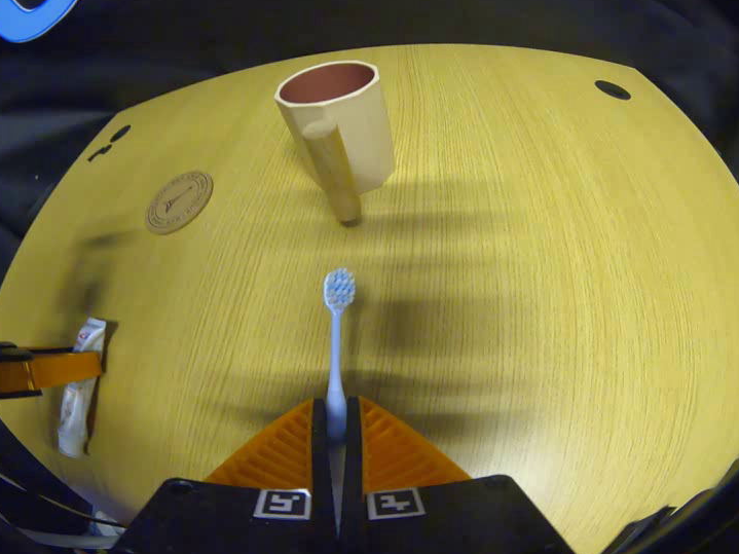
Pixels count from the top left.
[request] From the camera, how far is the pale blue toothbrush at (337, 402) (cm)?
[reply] 13.2
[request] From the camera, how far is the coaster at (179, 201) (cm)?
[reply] 31.5
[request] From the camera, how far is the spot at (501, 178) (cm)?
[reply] 25.3
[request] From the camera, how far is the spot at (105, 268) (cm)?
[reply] 28.8
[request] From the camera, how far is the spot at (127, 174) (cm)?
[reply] 37.0
